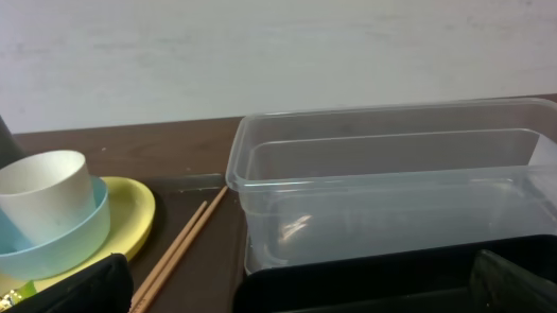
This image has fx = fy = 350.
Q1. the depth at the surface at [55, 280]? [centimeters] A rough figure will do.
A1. It's about 31cm away.

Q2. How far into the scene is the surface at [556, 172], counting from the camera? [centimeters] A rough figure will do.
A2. Approximately 24cm.

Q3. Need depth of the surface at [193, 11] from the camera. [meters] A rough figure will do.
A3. I'd say 0.52m.

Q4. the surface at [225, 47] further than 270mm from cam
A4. yep

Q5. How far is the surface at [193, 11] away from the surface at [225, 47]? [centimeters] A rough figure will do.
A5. I get 7cm.

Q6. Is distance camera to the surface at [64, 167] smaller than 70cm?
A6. yep

